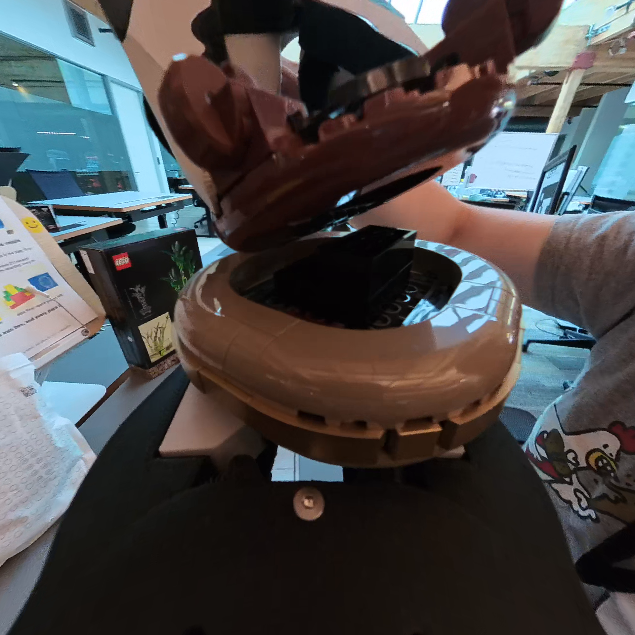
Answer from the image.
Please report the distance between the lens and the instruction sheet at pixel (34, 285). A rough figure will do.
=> 40 cm.
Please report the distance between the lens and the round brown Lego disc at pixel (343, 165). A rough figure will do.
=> 4 cm.
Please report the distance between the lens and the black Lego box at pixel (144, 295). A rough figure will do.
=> 49 cm.
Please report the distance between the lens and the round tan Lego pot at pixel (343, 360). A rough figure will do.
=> 5 cm.
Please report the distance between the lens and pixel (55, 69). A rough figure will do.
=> 396 cm.
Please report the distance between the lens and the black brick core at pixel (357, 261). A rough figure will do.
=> 7 cm.
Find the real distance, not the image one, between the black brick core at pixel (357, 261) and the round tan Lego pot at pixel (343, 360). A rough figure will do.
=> 3 cm.
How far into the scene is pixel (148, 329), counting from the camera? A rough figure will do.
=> 51 cm.
